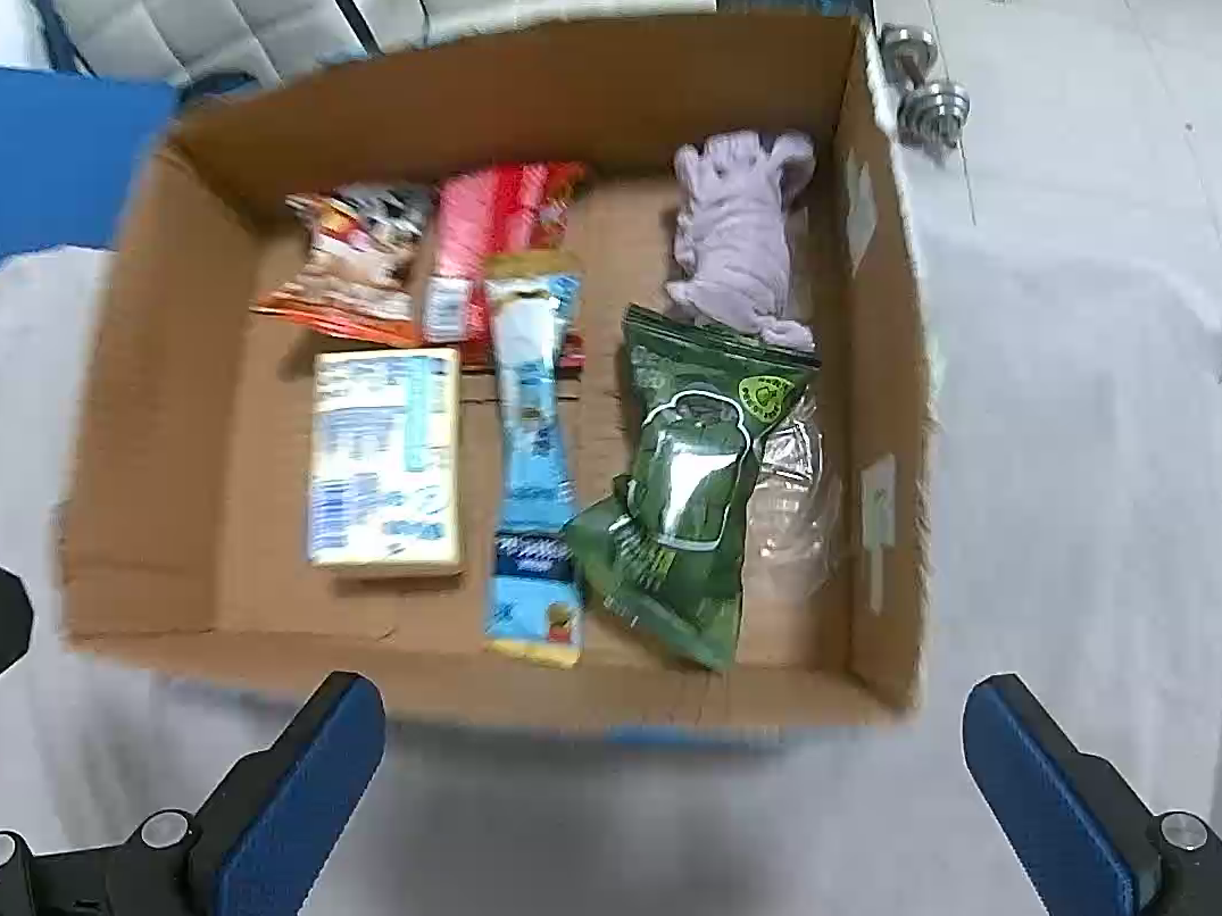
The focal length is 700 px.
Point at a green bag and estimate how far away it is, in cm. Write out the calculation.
Pixel: (688, 492)
Edge pixels: (639, 635), (729, 330)
Size in pixels = √((729 - 639)² + (635 - 330)²) = 318 px
Actual size ≈ 12.4 cm
Depth = focal length × actual size / size in pixels = 700 × 12.4 / 318 = 27.3 cm
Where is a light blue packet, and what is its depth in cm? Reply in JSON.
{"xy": [535, 433], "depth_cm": 27.5}
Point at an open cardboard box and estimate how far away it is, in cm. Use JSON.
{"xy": [141, 341], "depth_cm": 25.8}
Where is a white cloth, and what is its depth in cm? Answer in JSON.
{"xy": [1073, 447], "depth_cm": 28.7}
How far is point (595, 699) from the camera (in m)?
0.218
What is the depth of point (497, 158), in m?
0.308
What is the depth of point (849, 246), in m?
0.271
